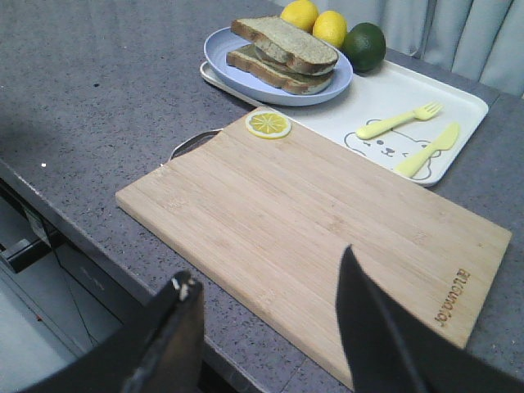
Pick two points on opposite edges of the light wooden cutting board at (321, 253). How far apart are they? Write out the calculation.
Real size ~ 32.7 cm
Edge pixels: (155, 169), (471, 330)
Apparent size = sqrt((471 - 155)**2 + (330 - 169)**2) = 355 px
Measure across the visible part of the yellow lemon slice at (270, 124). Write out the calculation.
Real size ~ 5.7 cm
Edge pixels: (246, 124), (291, 124)
Apparent size = 291 - 246 = 45 px
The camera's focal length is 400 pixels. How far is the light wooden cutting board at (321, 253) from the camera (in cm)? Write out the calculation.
Depth = focal length * real size / apparent size = 400 * 32.7 / 355 = 36.8 cm
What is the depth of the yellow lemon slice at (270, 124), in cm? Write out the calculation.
Depth = focal length * real size / apparent size = 400 * 5.7 / 45 = 50.7 cm
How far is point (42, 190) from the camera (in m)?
0.413
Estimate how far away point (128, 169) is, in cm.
44.7
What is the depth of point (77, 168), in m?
0.439
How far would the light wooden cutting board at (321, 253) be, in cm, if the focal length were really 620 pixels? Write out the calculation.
Depth = focal length * real size / apparent size = 620 * 32.7 / 355 = 57.1 cm
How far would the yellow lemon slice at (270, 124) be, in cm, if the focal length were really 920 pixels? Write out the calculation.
Depth = focal length * real size / apparent size = 920 * 5.7 / 45 = 116.5 cm
